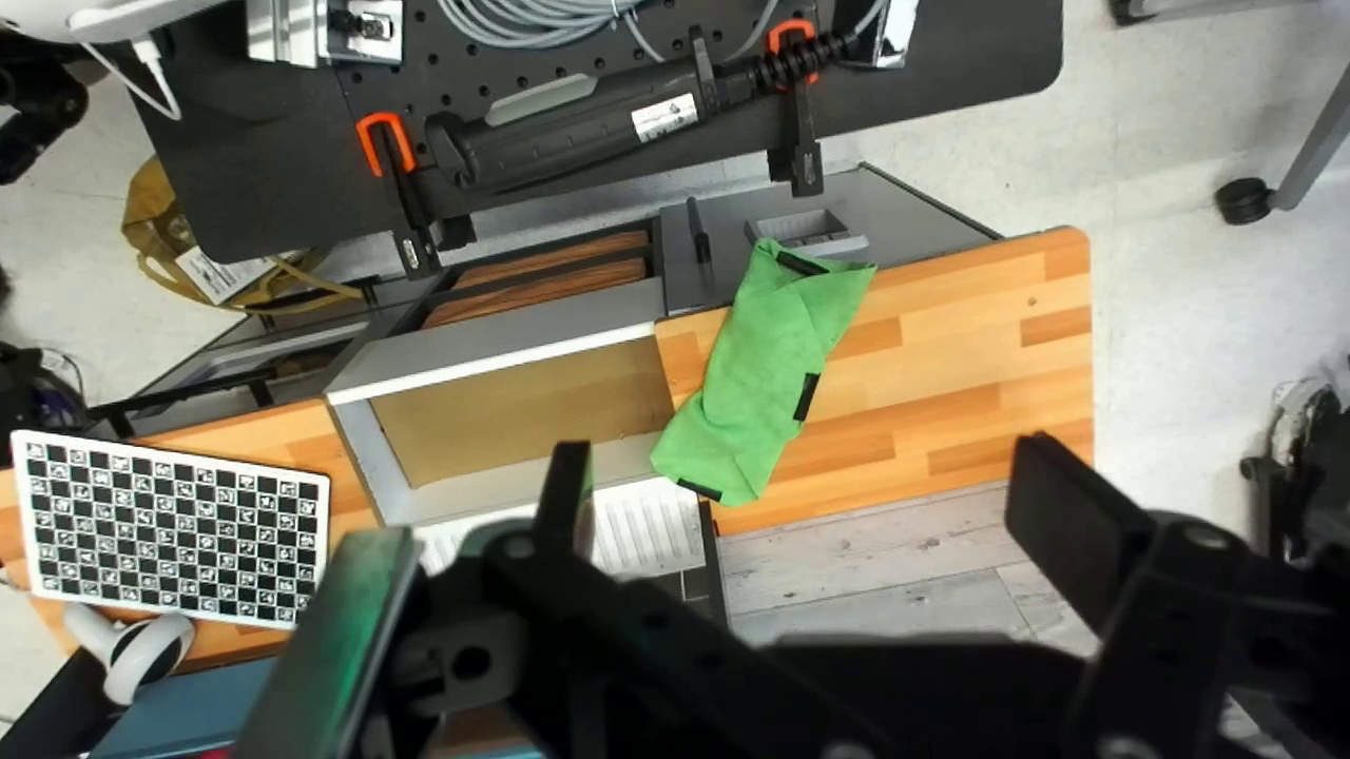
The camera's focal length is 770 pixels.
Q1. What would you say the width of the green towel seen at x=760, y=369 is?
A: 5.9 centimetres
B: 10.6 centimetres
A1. B

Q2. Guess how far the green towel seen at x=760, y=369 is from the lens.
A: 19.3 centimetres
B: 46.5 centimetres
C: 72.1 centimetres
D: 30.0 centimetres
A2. C

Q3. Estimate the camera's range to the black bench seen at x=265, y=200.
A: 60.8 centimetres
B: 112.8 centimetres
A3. A

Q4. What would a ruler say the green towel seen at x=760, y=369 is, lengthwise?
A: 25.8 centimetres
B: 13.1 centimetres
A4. A

